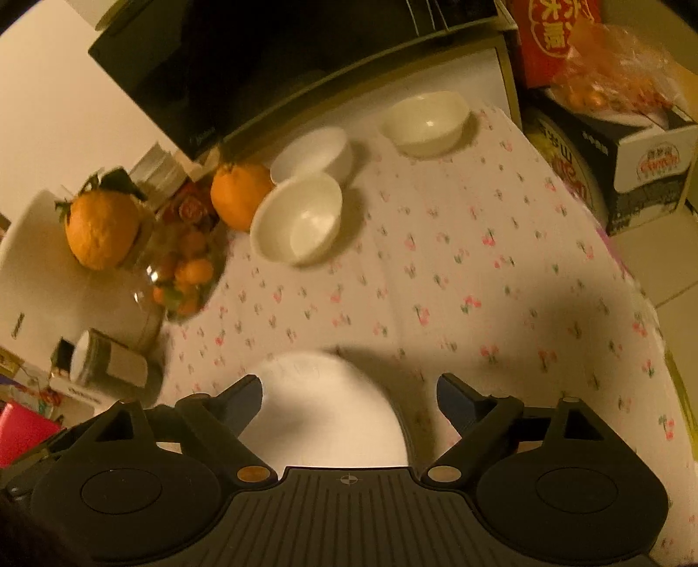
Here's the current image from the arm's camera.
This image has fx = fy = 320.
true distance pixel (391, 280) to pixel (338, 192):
4.1 in
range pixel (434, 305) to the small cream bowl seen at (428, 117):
10.3 in
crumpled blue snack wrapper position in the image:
not visible
